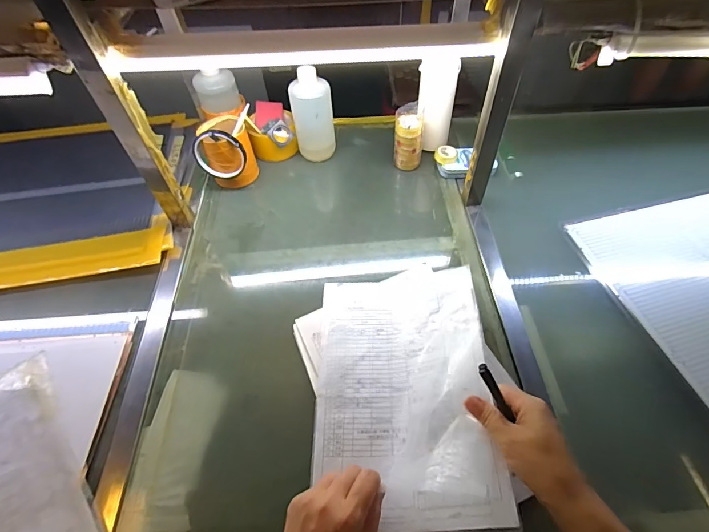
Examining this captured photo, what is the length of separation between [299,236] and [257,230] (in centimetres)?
7.4

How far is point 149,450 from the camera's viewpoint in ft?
1.50

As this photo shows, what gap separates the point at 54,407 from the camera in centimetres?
47.2

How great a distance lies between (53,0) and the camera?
381mm

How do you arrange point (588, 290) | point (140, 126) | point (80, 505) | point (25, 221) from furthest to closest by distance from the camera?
point (25, 221) → point (588, 290) → point (140, 126) → point (80, 505)

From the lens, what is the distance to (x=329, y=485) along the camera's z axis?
1.178ft

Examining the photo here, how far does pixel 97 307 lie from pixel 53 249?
0.12 m

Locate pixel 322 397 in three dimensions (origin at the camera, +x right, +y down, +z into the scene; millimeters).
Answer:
(-39, 161, 476)

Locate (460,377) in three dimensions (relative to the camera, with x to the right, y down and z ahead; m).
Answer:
(0.122, 0.127, 0.436)

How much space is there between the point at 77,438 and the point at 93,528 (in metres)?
0.10

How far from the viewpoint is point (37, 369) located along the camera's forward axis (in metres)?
0.50

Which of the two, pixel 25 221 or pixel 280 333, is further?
pixel 25 221

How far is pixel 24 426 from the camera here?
460mm

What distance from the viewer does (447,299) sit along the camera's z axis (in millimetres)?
514

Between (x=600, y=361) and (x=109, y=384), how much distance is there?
0.65 metres

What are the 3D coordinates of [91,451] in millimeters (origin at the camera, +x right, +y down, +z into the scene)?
(-297, 209, 450)

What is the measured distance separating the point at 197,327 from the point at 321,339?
0.18 m

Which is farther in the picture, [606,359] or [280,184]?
[280,184]

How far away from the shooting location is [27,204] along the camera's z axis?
64.5cm

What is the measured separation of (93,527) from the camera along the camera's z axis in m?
0.41

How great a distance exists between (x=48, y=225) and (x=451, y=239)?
0.67 m

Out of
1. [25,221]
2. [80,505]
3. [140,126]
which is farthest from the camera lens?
[25,221]

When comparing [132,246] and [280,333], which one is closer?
[280,333]
